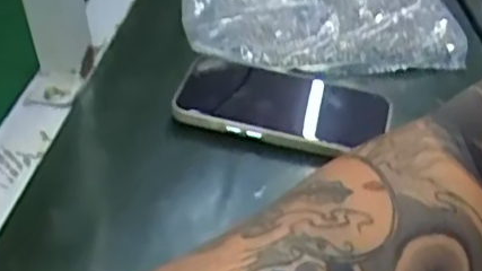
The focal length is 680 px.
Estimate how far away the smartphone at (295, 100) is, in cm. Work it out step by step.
Edge pixels: (179, 87), (386, 130)
Physical size across the line of sight ≈ 15.1 cm
Apparent size = √((386 - 179)² + (130 - 87)²) = 211 px
Depth = focal length · physical size / apparent size = 680 · 15.1 / 211 = 48.7 cm
